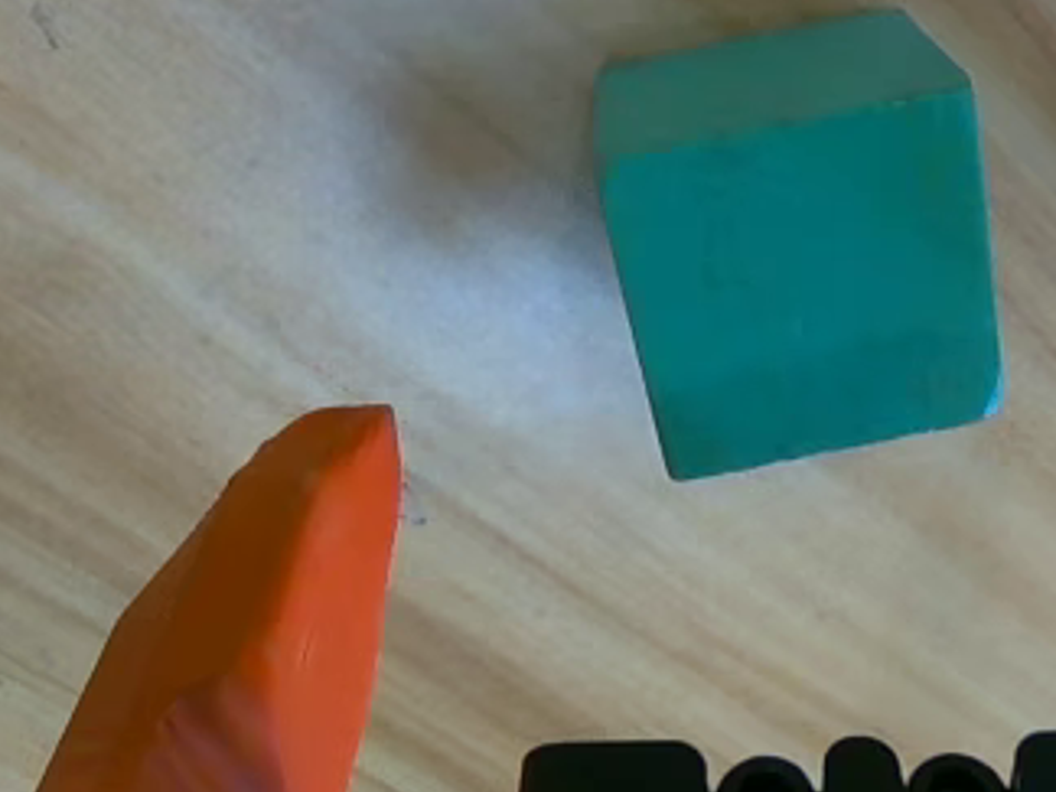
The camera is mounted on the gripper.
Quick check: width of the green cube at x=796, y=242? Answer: 40 mm.
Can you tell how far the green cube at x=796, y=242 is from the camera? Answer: 138 mm.
